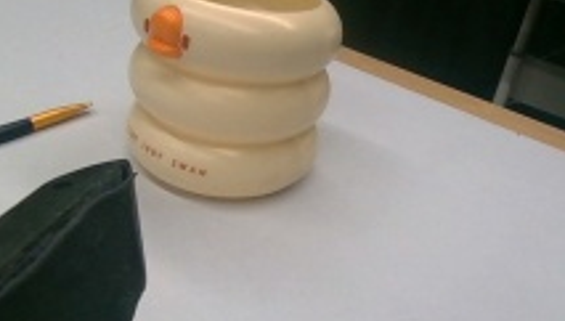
(1) Which has more distance from the camera: the surface at [393, 120] or the surface at [155, 112]? Answer in a sentence.
Solution: For the surface at [155, 112] versus the surface at [393, 120], the deeper object is the surface at [393, 120].
(2) Which has more distance from the camera: the surface at [502, 99] or the surface at [102, 67]? Answer in a sentence.
Solution: For the surface at [102, 67] versus the surface at [502, 99], the deeper object is the surface at [502, 99].
(3) Which has more distance from the camera: the surface at [346, 136] or the surface at [529, 287]? Answer in a sentence.
Solution: For the surface at [529, 287] versus the surface at [346, 136], the deeper object is the surface at [346, 136].
(4) What's the z-distance of the surface at [502, 290] from the camera? Answer in a sentence.
Solution: From the viewpoint of this photo, the surface at [502, 290] is 27.1 cm away.
(5) Distance of the surface at [502, 99] relative to the surface at [529, 287]? Answer in a sentence.
Solution: A straight line from the surface at [529, 287] to the surface at [502, 99] would be 155.3 cm long.
(6) What's the 3D distance the surface at [502, 290] to the surface at [393, 120]? Answer in a sentence.
Solution: Going straight from the surface at [502, 290] to the surface at [393, 120] covers 17.9 cm.
(7) how far between the surface at [102, 67] and the surface at [346, 136]
Answer in a sentence.
Solution: The distance from the surface at [102, 67] to the surface at [346, 136] is 17.5 cm.
